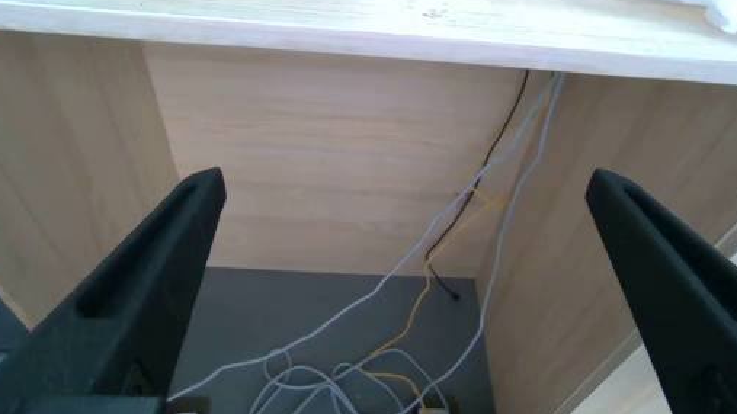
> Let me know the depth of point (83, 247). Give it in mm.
708
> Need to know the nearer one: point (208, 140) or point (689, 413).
point (689, 413)
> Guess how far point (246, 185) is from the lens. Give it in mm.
1069
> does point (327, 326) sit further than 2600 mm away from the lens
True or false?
false
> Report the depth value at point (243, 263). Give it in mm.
1273
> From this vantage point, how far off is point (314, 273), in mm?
1276
